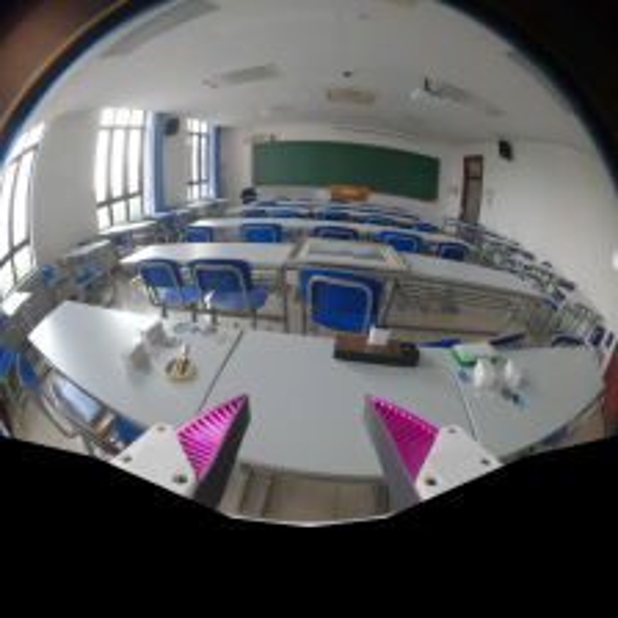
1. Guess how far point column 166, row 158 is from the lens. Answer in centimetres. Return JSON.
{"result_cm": 352.6}
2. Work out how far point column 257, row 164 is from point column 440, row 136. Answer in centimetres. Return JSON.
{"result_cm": 524.4}
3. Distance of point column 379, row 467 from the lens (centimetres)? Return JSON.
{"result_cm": 34.6}
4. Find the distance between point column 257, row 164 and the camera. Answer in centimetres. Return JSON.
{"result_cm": 595.3}
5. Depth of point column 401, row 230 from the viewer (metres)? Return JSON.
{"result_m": 2.144}
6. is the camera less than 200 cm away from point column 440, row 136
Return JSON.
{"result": false}
